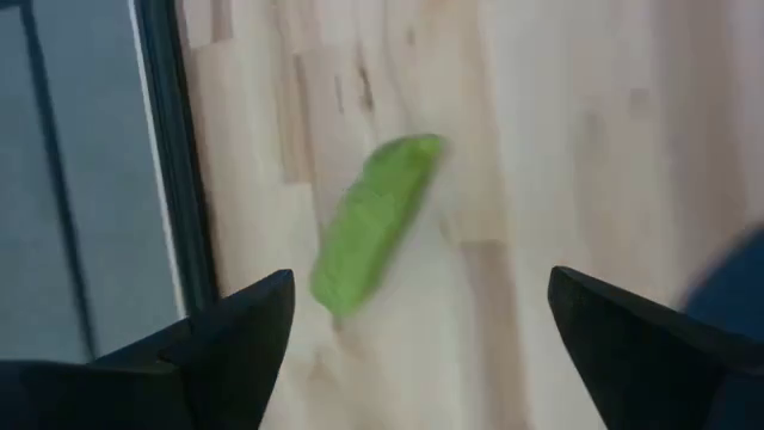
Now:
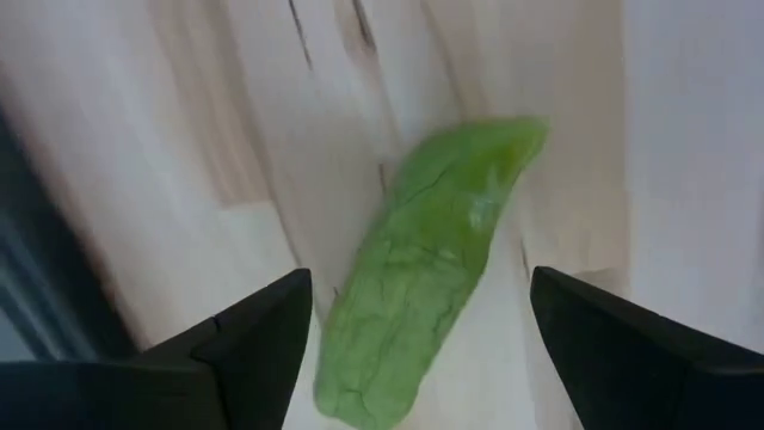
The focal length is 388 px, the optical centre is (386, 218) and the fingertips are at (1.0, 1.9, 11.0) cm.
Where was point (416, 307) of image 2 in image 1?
[366, 222]
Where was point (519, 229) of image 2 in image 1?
[443, 212]
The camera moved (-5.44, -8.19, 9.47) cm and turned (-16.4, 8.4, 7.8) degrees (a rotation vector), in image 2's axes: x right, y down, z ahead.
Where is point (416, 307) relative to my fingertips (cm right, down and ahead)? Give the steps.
In image 1: (366, 222)
Lens distortion: small
With the camera's turn undone = (366, 222) rotated by (16.4, -8.4, -7.8) degrees = (299, 114)
Disparity in y = 114 - 307 = -193 px
Pixels from centre = 114 - 218 = -104 px
Depth = (focal length * move down - pixels from centre * move ahead) / disparity = (388 * (-8.19) - (-104) * 9.47) / (-193) = (-3177.72 - (-984.88)) / (-193) = -2192.84 / (-193) = 11.4 cm
Right of the camera = (x - centre x) * depth / focal length = (416 - 386) * 11.4 / 388 = 0.9 cm
Down from the camera = (y - centre y) * depth / focal length = (307 - 218) * 11.4 / 388 = 2.6 cm
Offset = (right, down, depth) - fingertips = (0.9, 2.6, 11.4) - (1.0, 1.9, 11.0) = (-0.1, 0.7, 0.4) cm
Between the fingers? yes
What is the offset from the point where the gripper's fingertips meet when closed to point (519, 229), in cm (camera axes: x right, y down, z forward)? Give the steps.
In image 1: (443, 212)
Lens distortion: small
With the camera's turn undone = (443, 212) rotated by (16.4, -8.4, -7.8) degrees = (378, 94)
Disparity in x = 378 - 519 = -141 px
Pixels from centre = 378 - 386 = -8 px
Depth = (focal length * move right - pixels from centre * move ahead) / disparity = (388 * (-5.44) - (-8) * 9.47) / (-141) = (-2110.72 - (-75.76)) / (-141) = -2034.96 / (-141) = 14.4 cm
Right of the camera = (x - centre x) * depth / focal length = (519 - 386) * 14.4 / 388 = 4.9 cm
Down from the camera = (y - centre y) * depth / focal length = (229 - 218) * 14.4 / 388 = 0.4 cm
Offset = (right, down, depth) - fingertips = (4.9, 0.4, 14.4) - (1.0, 1.9, 11.0) = (3.9, -1.5, 3.4) cm
Between the fingers? no
